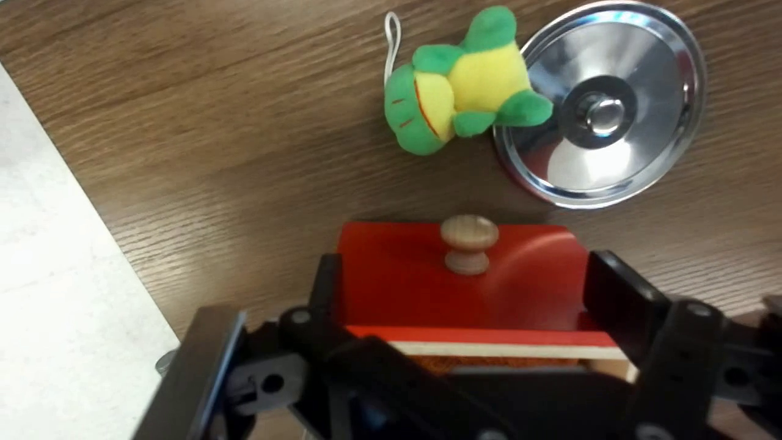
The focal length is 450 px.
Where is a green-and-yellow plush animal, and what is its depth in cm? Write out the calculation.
Pixel: (460, 90)
Edge pixels: (387, 120), (523, 62)
Apparent size = √((523 − 387)² + (120 − 62)²) = 148 px
True size ≈ 6.0 cm
Depth = focal length × true size / apparent size = 450 × 6.0 / 148 = 18.2 cm
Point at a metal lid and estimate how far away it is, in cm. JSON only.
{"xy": [614, 57], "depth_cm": 19.9}
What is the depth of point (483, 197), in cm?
23.6
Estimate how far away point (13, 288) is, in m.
1.10
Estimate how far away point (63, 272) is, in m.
1.08
